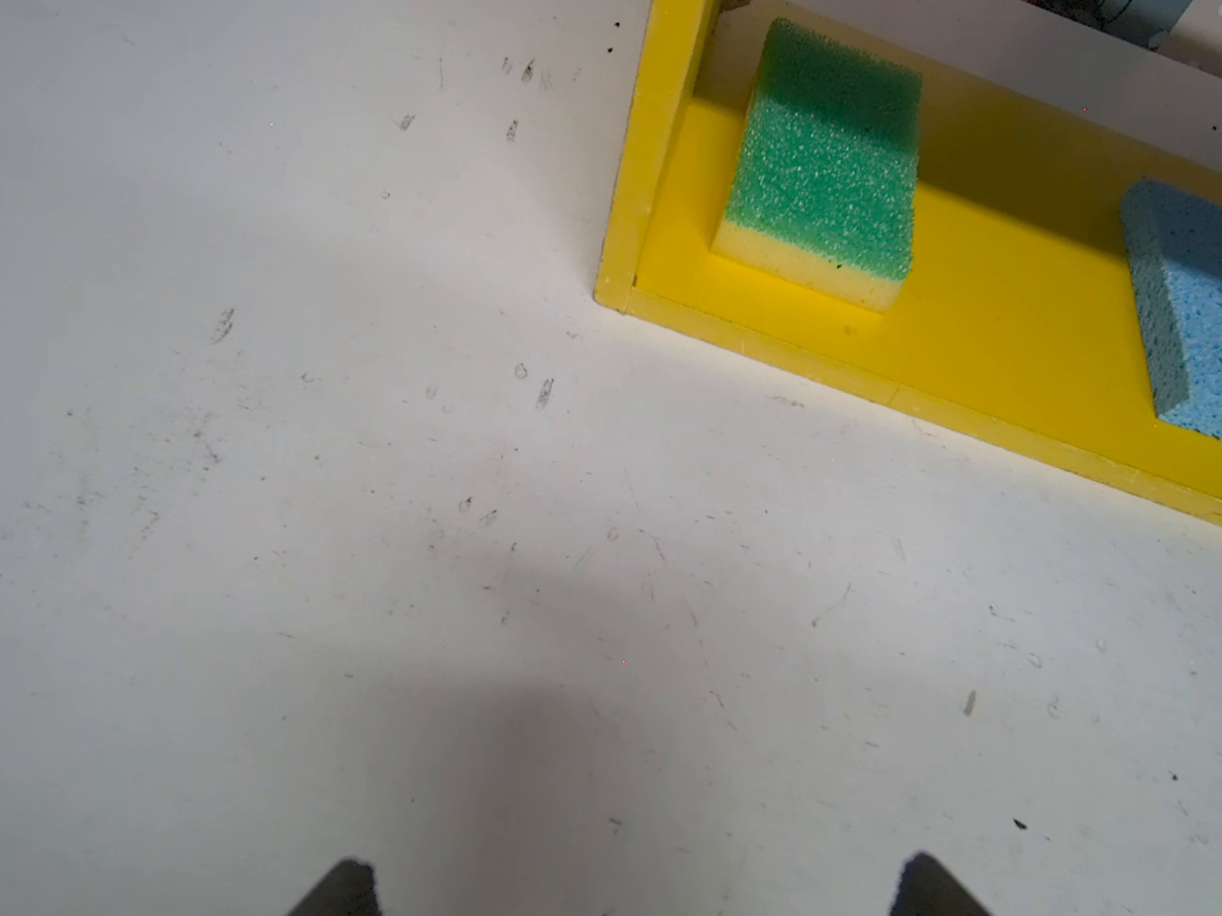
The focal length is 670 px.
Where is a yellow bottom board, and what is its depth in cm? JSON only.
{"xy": [1001, 352], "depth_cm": 25.0}
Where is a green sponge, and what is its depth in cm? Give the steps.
Position in the image: (816, 220)
Edge pixels: (743, 141), (915, 186)
Size in the image = sqrt((915 - 743)^2 + (186 - 141)^2) = 178 px
Actual size ≈ 6.6 cm
Distance from the camera = focal length * actual size / size in the image = 670 * 6.6 / 178 = 24.8 cm
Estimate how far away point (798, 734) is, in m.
0.19
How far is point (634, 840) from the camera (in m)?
0.17
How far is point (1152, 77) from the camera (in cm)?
38.8
